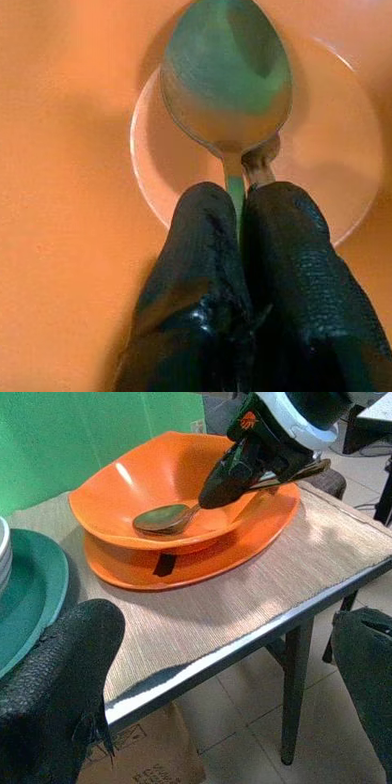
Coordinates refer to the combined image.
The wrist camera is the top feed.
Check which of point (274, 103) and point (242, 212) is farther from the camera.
Point (274, 103)
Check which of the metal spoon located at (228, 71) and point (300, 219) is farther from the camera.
The metal spoon located at (228, 71)
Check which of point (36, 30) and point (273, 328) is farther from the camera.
Point (36, 30)
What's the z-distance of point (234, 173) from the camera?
12.0 cm
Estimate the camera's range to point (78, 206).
13.0 cm
